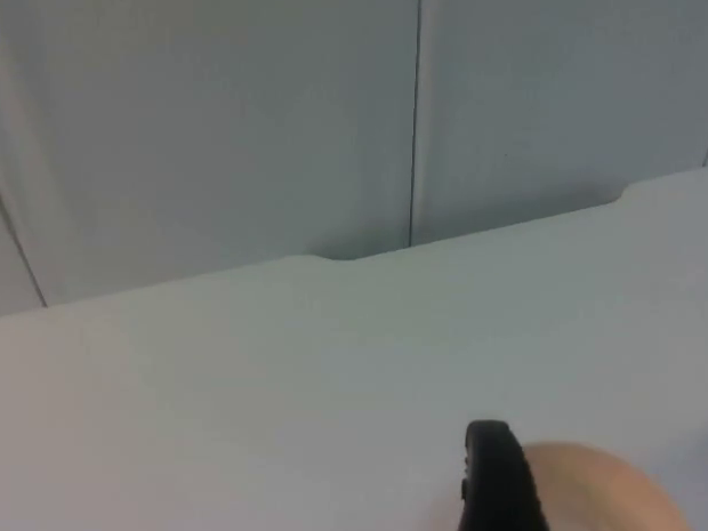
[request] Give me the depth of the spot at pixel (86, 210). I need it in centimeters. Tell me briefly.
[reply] 64.9 centimeters or so.
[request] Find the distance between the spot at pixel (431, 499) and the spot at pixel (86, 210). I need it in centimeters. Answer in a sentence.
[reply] The distance is about 39.7 centimeters.
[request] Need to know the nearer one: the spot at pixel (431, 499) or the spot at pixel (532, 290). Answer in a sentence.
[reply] I'd say the spot at pixel (431, 499).
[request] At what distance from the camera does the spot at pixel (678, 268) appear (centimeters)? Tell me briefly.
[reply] Somewhere near 74.4 centimeters.
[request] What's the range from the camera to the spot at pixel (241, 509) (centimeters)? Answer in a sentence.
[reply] I'd say 53.8 centimeters.
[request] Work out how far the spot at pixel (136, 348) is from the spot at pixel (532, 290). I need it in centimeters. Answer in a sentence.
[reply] I'd say 39.8 centimeters.
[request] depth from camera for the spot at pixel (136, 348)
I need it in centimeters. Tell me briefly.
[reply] 66.8 centimeters from the camera.
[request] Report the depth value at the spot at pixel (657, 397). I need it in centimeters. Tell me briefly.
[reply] Around 61.3 centimeters.
